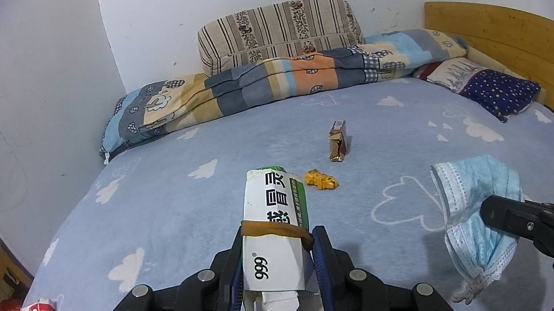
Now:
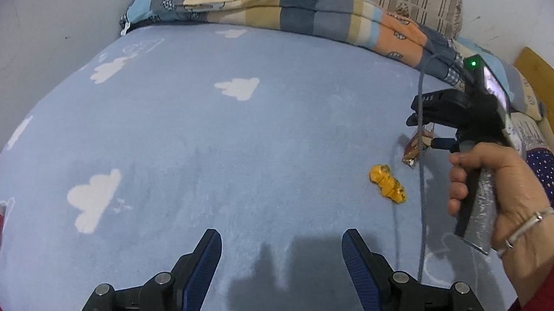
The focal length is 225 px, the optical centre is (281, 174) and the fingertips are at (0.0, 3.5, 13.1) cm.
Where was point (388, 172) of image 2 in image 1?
[315, 172]
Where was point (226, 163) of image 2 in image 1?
[207, 215]
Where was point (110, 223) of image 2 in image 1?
[144, 278]
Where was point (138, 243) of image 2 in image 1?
[165, 280]
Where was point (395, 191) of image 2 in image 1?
[324, 181]
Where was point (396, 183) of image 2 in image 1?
[322, 176]
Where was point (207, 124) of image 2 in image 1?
[190, 199]
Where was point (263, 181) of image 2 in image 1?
[233, 215]
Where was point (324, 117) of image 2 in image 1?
[266, 161]
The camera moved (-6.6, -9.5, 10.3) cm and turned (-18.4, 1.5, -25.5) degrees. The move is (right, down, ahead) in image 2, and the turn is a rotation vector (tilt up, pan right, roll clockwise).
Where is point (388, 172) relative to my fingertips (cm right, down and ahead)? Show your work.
In image 1: (315, 172)
Lens distortion: too large to triangulate
Estimated depth ≈ 26.8 cm
Right of the camera ≈ 13.7 cm
Down from the camera ≈ -0.3 cm
Offset = (right, down, depth) - fingertips = (13.7, -0.3, 26.8) - (0.0, 3.5, 13.1) = (13.7, -3.8, 13.7) cm
Between the fingers? no
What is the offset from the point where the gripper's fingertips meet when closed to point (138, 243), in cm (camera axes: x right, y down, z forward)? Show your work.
In image 1: (165, 280)
Lens distortion: large, but it mostly cancels out here
Without the rotation = (165, 280) rotated by (18.4, -1.5, 25.5) degrees = (147, 147)
Disparity in y = 147 - 243 = -96 px
Pixels from centre = 147 - 174 = -27 px
Depth = (focal length * move down - pixels from centre * move ahead) / disparity = (225 * (-9.5) - (-27) * 10.3) / (-96) = (-2137.5 - (-278.1)) / (-96) = -1859.4 / (-96) = 19.4 cm
Right of the camera ≈ -15.2 cm
Down from the camera ≈ 7.4 cm
Offset = (right, down, depth) - fingertips = (-15.2, 7.4, 19.4) - (0.0, 3.5, 13.1) = (-15.2, 3.9, 6.3) cm
Between the fingers? no
